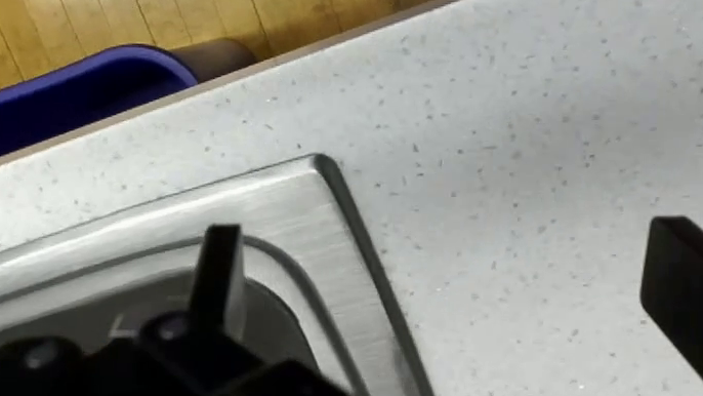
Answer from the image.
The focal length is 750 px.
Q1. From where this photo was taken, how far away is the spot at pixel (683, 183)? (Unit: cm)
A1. 34.4cm

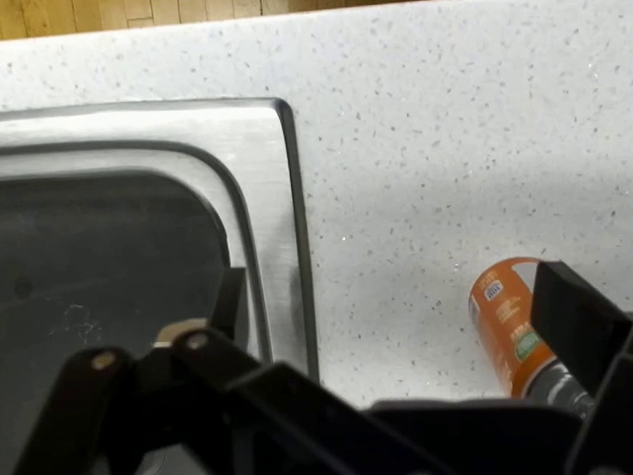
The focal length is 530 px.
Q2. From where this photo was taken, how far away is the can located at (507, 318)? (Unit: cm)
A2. 25.7cm

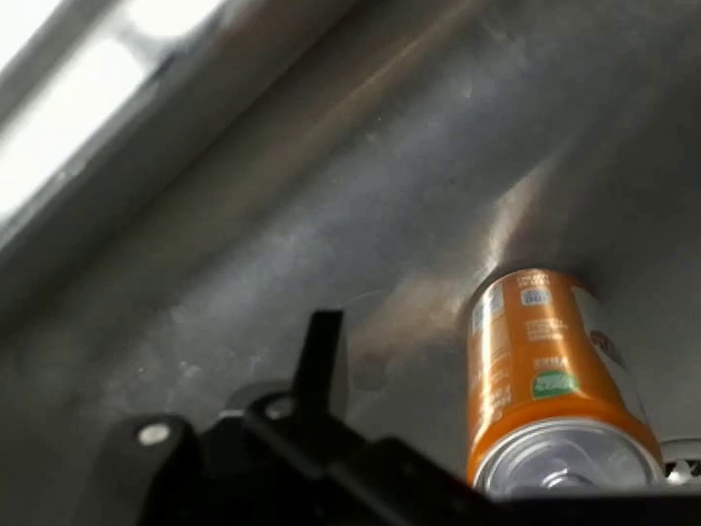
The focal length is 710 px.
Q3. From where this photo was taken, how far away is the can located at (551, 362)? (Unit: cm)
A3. 21.3cm

